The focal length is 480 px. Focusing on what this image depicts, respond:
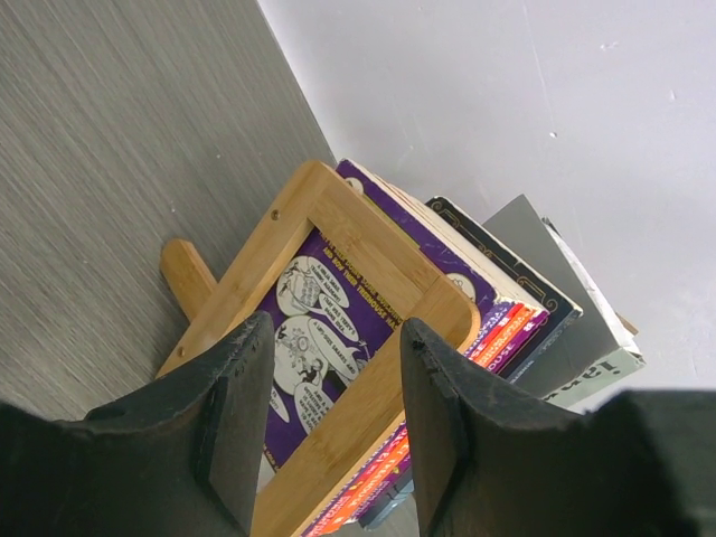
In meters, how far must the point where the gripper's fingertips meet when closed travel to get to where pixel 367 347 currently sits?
0.11

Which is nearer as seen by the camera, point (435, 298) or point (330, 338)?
point (435, 298)

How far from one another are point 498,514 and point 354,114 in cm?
53.5

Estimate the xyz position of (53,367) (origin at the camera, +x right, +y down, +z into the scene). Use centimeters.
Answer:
(-18.7, 6.1, 28.8)

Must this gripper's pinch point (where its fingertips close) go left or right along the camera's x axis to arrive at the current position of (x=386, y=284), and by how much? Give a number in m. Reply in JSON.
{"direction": "right", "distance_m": 0.021}

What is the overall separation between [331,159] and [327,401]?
368 millimetres

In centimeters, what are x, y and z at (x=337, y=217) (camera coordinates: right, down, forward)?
(-1.2, -2.8, 27.1)

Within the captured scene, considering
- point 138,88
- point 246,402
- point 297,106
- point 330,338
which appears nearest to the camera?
point 246,402

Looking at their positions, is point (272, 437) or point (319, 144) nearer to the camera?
point (272, 437)

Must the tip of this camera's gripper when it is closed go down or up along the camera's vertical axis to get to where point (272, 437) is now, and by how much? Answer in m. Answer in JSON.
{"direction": "down", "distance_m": 0.081}

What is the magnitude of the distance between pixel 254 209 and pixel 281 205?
6.34 inches

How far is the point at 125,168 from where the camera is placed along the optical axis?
13.58 inches

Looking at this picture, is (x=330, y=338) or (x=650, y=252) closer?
(x=330, y=338)

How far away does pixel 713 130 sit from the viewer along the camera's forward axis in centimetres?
44.0

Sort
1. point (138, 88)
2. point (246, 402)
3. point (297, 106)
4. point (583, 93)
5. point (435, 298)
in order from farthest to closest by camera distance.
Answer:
point (297, 106), point (583, 93), point (138, 88), point (435, 298), point (246, 402)

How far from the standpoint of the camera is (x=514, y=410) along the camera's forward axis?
7.7 centimetres

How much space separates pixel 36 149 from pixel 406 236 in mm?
238

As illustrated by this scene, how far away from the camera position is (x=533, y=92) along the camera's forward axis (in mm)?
471

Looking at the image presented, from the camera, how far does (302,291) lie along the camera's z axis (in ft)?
0.95

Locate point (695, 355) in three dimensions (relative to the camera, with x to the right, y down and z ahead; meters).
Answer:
(0.408, 0.105, 0.591)

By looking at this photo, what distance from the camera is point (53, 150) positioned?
30.3 cm

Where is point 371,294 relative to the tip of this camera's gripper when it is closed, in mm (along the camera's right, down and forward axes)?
(14, -5, 111)

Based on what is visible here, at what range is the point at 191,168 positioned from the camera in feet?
1.30

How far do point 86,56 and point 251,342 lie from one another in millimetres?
314

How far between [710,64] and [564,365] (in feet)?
0.98

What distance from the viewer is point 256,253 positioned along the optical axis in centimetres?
30.3

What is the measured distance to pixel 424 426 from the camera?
0.10m
